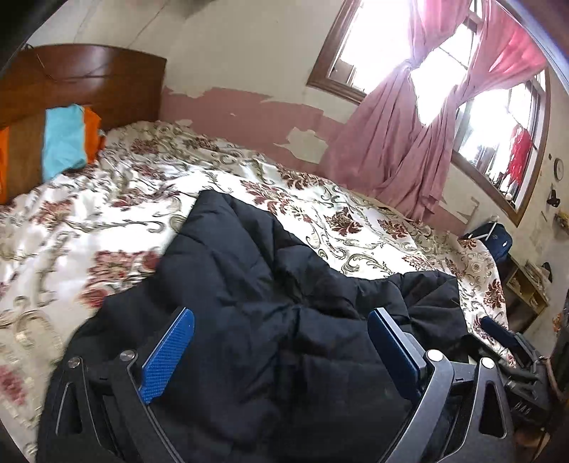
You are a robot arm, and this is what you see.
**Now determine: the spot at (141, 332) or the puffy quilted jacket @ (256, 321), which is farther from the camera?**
The puffy quilted jacket @ (256, 321)

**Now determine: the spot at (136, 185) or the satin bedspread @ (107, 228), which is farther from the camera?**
The spot at (136, 185)

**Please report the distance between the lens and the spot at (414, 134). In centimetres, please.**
Approximately 86.8 cm

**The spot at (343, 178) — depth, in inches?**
Approximately 41.4 in

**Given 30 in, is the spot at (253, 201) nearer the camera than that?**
Yep

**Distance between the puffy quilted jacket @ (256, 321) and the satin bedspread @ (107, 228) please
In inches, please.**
Approximately 9.5 in

